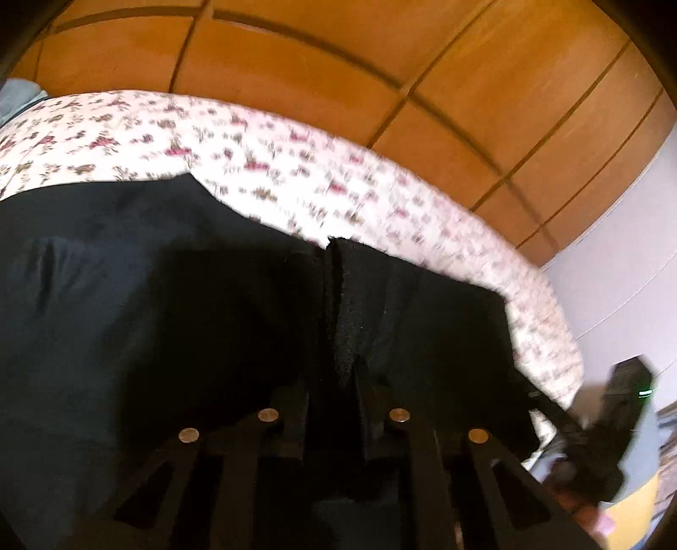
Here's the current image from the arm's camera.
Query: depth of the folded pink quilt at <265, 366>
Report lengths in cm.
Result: I don't see any folded pink quilt in this image.
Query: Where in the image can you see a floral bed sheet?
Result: <296, 148>
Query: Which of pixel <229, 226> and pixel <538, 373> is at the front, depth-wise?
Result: For pixel <229, 226> versus pixel <538, 373>, closer to the camera is pixel <229, 226>.
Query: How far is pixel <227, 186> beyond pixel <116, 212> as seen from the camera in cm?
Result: The front-to-back separation from pixel <116, 212> back to pixel <227, 186> is 9.2 centimetres.
